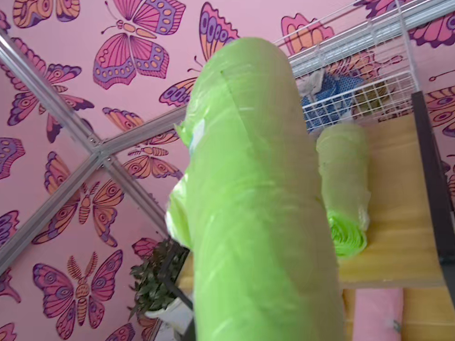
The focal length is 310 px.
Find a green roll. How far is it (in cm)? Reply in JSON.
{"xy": [344, 154], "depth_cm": 30.5}
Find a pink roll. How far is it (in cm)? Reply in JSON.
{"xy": [378, 303], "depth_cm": 35.4}
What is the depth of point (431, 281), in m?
0.22
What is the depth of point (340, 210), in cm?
25.0
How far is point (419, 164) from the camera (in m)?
0.30
